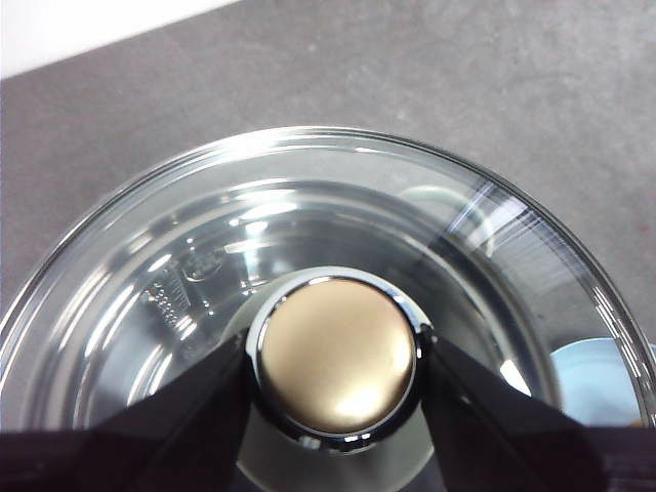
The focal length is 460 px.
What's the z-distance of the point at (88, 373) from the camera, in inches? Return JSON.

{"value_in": 6}

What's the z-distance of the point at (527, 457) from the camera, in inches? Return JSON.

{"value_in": 3}

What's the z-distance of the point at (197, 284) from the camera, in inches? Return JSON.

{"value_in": 7}

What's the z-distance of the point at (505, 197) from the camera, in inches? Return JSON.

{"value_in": 7}

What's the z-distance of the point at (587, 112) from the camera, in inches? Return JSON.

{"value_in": 21}

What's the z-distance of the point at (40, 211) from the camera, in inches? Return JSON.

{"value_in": 16}

